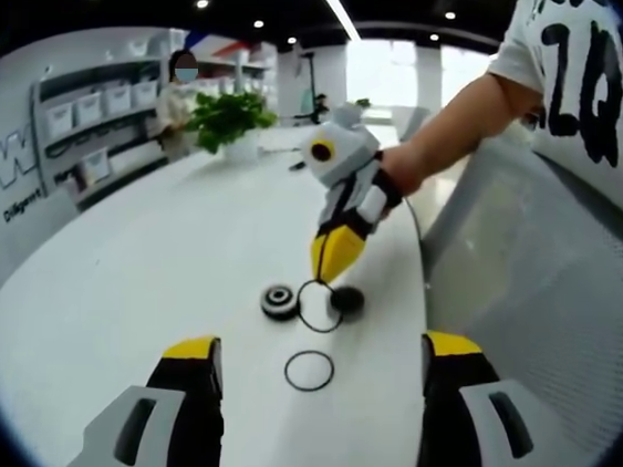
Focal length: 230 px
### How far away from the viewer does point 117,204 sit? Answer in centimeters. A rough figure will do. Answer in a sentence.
In camera coordinates, point 117,204 has a depth of 65 cm.

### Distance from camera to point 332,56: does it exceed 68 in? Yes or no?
Yes.

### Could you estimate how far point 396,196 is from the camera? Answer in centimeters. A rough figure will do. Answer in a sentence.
In this image, the depth of point 396,196 is roughly 26 cm.

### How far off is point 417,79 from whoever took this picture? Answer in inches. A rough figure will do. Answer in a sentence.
In camera coordinates, point 417,79 has a depth of 142 in.

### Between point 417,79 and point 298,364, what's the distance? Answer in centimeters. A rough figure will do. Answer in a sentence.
Between point 417,79 and point 298,364, the distance is 515 cm.

